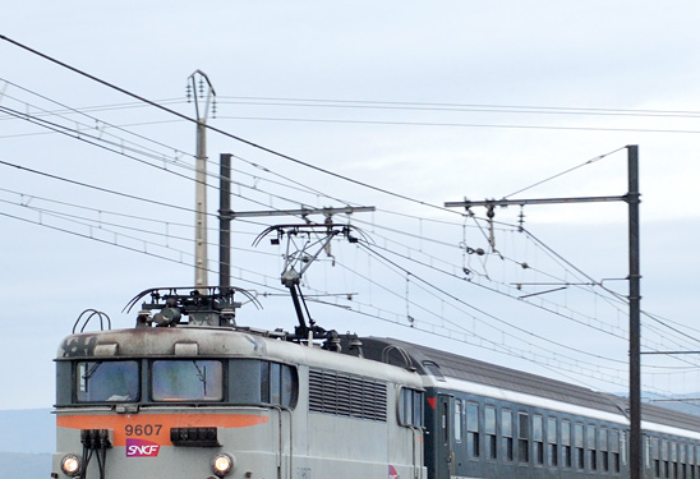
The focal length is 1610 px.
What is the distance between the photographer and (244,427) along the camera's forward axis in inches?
850

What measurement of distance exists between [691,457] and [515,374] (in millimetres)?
11780

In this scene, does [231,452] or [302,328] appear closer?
[231,452]

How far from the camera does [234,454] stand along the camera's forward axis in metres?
21.4

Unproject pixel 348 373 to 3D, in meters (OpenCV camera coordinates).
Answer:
(-0.03, 2.08, 24.86)

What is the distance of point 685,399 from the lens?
4483 centimetres

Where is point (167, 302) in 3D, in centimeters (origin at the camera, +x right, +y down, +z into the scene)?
(-265, 92, 2358)

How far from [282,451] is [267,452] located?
1.73 feet

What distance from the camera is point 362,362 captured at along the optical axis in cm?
2553

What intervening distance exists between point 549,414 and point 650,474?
268 inches

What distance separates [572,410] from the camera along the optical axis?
37.3 m

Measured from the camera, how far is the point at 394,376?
88.0 ft

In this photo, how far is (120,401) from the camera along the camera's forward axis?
72.7 feet

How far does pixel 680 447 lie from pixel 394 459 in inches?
791

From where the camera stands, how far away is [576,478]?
36.8 m

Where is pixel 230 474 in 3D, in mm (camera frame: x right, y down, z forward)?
(-1594, 3138, 21380)

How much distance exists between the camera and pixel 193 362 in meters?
22.0

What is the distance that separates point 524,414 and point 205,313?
12.0 meters

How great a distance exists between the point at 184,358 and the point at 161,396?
615mm
